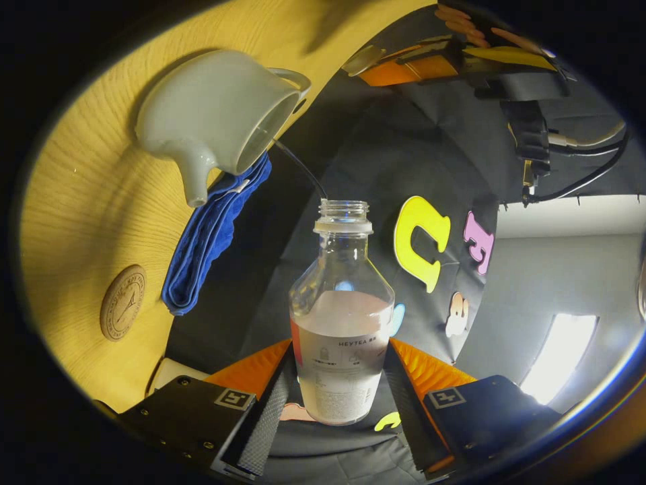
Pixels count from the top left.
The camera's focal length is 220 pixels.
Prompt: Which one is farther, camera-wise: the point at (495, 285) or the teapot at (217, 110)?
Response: the point at (495, 285)

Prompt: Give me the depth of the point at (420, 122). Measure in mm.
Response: about 556 millimeters

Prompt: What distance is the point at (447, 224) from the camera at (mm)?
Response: about 766 millimeters

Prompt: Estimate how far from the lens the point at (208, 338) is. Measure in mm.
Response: about 415 millimeters

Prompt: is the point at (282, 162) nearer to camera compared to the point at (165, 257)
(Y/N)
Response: N

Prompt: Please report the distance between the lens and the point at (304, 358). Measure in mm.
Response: about 101 millimeters

